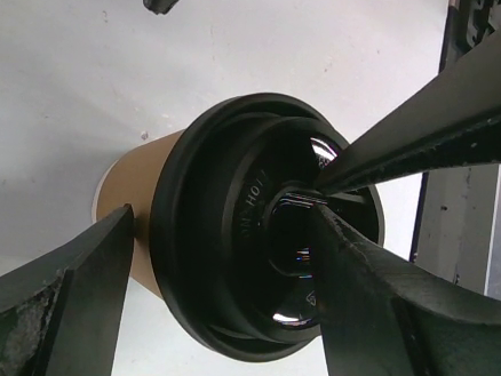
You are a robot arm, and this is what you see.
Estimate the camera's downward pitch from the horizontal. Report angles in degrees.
50

